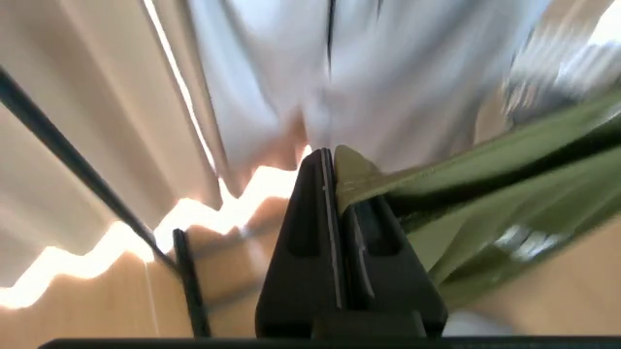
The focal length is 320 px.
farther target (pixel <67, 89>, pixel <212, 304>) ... pixel <212, 304>
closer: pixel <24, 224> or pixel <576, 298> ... pixel <24, 224>
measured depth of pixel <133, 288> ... 82.0 centimeters
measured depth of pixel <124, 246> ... 85.7 centimeters
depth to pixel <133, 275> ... 83.8 centimeters
